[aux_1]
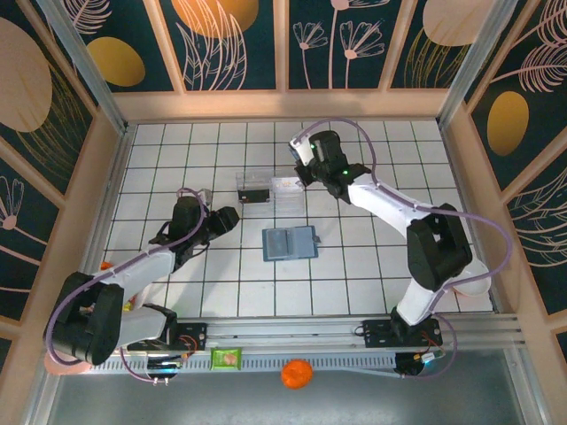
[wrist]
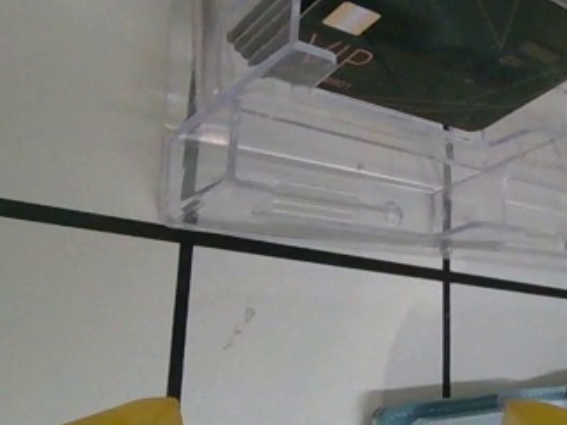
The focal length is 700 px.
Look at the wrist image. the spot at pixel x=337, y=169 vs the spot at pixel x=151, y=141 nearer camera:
spot at pixel x=151, y=141
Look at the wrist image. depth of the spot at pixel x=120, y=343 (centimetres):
16.3
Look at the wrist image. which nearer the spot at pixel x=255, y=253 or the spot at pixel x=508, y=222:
spot at pixel x=255, y=253
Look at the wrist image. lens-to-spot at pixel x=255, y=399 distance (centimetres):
18.3
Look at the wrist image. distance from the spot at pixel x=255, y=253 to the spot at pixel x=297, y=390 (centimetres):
3.9
